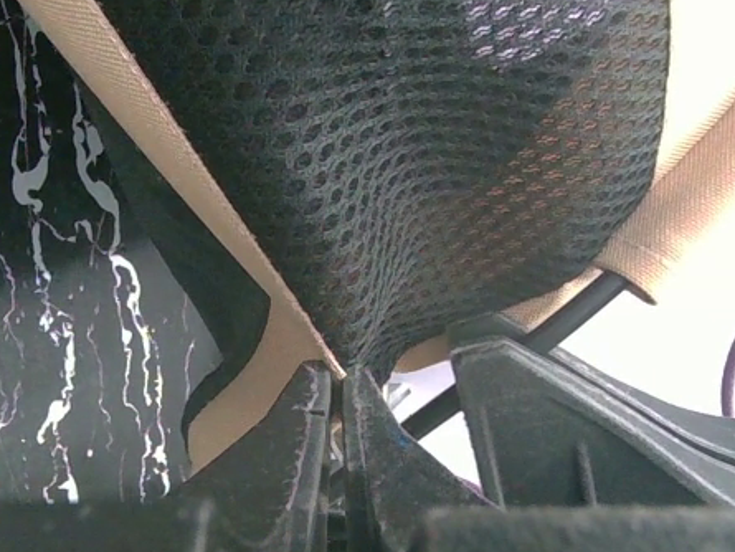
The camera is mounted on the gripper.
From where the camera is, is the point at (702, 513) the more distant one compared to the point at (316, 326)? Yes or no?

No

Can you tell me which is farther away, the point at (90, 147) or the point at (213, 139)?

The point at (90, 147)

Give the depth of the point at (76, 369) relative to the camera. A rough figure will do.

About 324 mm

